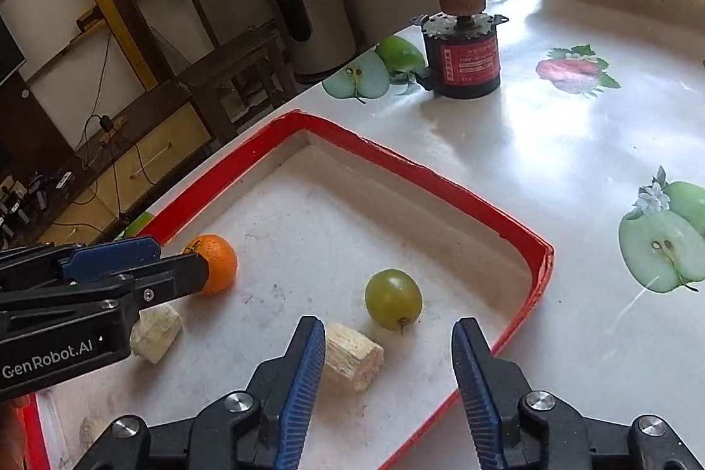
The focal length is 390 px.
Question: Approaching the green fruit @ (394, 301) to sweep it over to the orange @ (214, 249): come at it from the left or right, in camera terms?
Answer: Right.

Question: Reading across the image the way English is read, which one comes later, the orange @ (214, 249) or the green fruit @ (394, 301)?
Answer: The green fruit.

